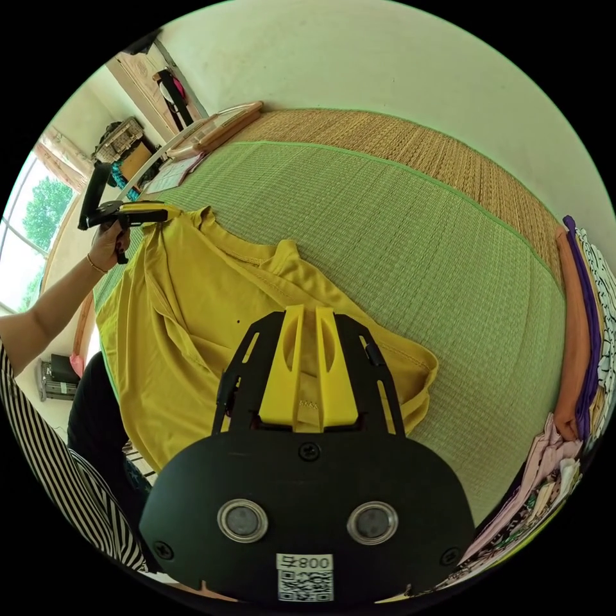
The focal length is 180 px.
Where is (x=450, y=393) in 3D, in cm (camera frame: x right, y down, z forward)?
(20.0, 11.5, 19.6)

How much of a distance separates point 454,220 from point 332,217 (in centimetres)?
24.3

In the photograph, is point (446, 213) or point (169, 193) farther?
point (169, 193)

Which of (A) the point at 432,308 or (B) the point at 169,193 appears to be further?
(B) the point at 169,193

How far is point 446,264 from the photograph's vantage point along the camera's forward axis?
0.796ft

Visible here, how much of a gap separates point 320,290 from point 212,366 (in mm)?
211

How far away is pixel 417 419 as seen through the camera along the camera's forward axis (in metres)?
0.187

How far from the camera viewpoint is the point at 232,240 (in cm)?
33.2

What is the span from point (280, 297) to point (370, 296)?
0.442 ft

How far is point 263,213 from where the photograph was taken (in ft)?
1.114

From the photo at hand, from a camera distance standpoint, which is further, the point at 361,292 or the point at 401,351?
the point at 361,292

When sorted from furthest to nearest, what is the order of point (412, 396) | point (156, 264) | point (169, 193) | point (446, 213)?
point (169, 193) → point (156, 264) → point (446, 213) → point (412, 396)

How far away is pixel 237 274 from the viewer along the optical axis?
0.299 meters

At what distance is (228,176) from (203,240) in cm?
25.5

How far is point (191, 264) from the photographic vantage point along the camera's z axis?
333 mm

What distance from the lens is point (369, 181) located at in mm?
307

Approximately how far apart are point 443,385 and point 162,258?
2.102ft

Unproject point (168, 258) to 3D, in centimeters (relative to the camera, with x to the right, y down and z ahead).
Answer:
(-36.1, -13.5, 35.7)

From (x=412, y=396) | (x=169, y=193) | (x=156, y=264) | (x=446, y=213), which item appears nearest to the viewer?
(x=412, y=396)

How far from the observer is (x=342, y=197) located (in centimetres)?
31.0

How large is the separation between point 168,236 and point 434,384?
672 mm

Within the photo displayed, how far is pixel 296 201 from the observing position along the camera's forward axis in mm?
330

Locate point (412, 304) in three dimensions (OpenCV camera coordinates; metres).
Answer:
(0.150, -0.012, 0.242)
